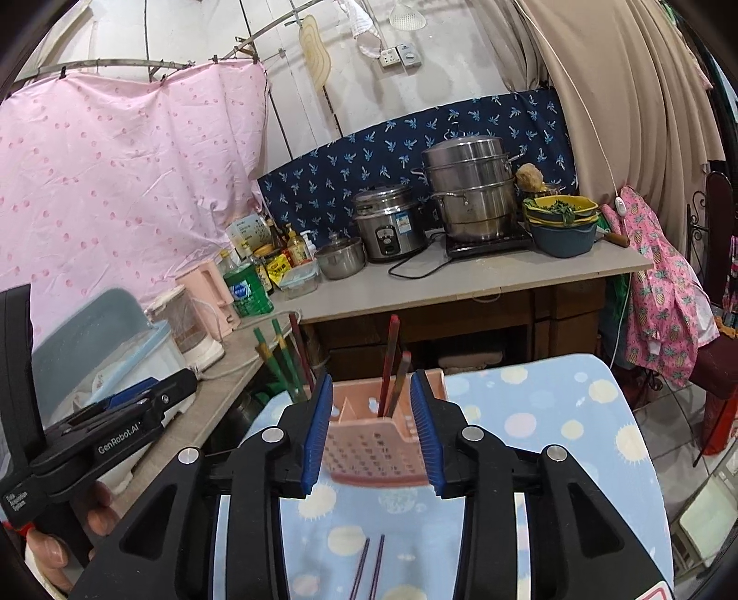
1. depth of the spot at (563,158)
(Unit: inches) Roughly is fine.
Looks like 31 in.
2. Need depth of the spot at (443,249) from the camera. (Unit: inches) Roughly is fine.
The depth is 39 in.
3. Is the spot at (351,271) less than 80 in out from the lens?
Yes.
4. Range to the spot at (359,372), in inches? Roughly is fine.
41 in or so.
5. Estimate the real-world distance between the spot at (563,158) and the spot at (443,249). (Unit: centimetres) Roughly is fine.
I'd say 63 cm.
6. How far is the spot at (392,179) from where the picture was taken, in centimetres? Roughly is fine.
I'd estimate 112 cm.
